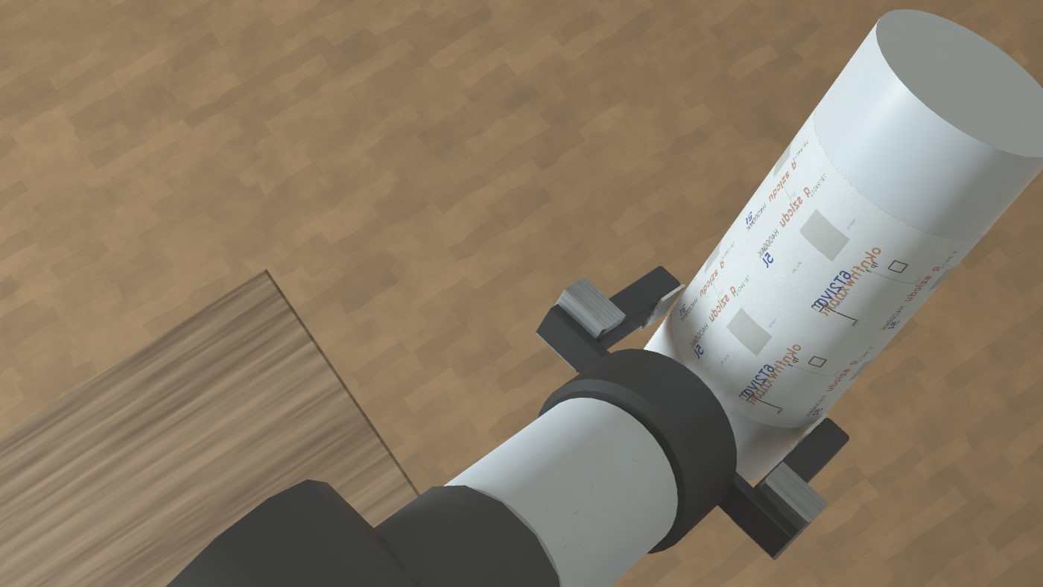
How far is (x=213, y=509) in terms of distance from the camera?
0.82 meters

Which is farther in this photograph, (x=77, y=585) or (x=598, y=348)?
(x=77, y=585)

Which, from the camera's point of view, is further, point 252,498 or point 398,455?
point 398,455

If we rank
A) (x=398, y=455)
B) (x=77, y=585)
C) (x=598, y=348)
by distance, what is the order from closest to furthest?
(x=598, y=348)
(x=77, y=585)
(x=398, y=455)

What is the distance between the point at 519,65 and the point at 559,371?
45.0 centimetres

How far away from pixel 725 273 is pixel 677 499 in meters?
0.10

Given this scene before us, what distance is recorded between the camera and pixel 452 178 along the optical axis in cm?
190.2

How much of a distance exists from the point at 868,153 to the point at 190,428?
0.49 metres

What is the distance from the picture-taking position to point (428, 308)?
1.84m

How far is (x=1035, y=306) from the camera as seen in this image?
183.2cm

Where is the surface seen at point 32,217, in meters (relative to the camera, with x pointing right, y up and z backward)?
(-0.657, 0.103, -1.887)

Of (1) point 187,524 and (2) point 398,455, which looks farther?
(2) point 398,455

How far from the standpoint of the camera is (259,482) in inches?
32.40

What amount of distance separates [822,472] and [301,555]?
1.46 meters

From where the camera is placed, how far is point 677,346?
56.4 cm

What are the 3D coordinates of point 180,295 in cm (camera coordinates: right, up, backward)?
(-44.8, -0.2, -184.7)

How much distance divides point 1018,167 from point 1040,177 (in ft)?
5.02

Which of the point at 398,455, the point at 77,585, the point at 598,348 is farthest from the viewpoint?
the point at 398,455

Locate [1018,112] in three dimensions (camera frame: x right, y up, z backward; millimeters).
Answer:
(171, 62, -483)

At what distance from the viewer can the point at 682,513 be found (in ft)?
1.60

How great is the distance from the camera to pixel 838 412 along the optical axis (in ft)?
5.86

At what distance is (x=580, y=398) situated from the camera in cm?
49.2

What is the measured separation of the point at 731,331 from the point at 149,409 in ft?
1.41
